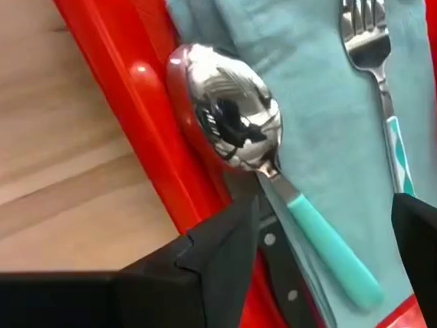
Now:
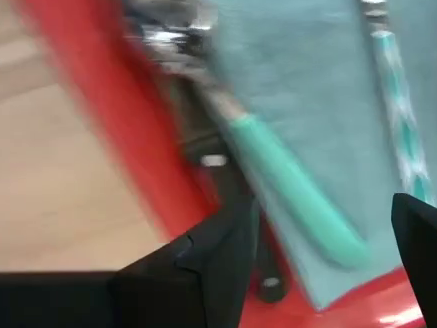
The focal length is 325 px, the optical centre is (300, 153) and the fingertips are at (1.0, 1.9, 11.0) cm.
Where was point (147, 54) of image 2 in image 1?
[218, 149]
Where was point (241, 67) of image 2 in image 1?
[294, 155]
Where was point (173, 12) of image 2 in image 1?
[238, 107]
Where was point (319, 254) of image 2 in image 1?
[348, 302]
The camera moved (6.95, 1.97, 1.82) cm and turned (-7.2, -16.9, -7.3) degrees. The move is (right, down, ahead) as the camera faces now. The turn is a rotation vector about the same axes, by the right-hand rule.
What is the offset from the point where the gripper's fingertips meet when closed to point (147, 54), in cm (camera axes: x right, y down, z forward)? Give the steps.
Match in image 1: (218, 149)
Lens distortion: small
Without the rotation = (218, 149) rotated by (7.2, 16.9, 7.3) degrees = (319, 104)
Disparity in x = 319 - 147 = 172 px
Pixels from centre = 319 - 300 = 19 px
Depth = (focal length · move right - pixels from centre · move ahead) / disparity = (325 · 6.95 - 19 · 1.82) / 172 = (2258.75 - 34.58) / 172 = 2224.17 / 172 = 12.9 cm
Right of the camera = (x - centre x) · depth / focal length = (147 - 300) · 12.9 / 325 = -6.1 cm
Down from the camera = (y - centre y) · depth / focal length = (54 - 153) · 12.9 / 325 = -3.9 cm
Offset = (right, down, depth) - fingertips = (-6.1, -3.9, 12.9) - (1.0, 1.9, 11.0) = (-7.1, -5.8, 1.9) cm
Between the fingers? no
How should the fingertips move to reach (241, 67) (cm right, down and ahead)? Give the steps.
Match in image 1: (294, 155)
Lens distortion: small
Without the rotation = (294, 155) rotated by (7.2, 16.9, 7.3) degrees = (395, 119)
Disparity in x = 395 - 241 = 154 px
Pixels from centre = 395 - 300 = 95 px
Depth = (focal length · move right - pixels from centre · move ahead) / disparity = (325 · 6.95 - 95 · 1.82) / 154 = (2258.75 - 172.9) / 154 = 2085.85 / 154 = 13.5 cm
Right of the camera = (x - centre x) · depth / focal length = (241 - 300) · 13.5 / 325 = -2.5 cm
Down from the camera = (y - centre y) · depth / focal length = (67 - 153) · 13.5 / 325 = -3.6 cm
Offset = (right, down, depth) - fingertips = (-2.5, -3.6, 13.5) - (1.0, 1.9, 11.0) = (-3.5, -5.5, 2.5) cm
Between the fingers? no
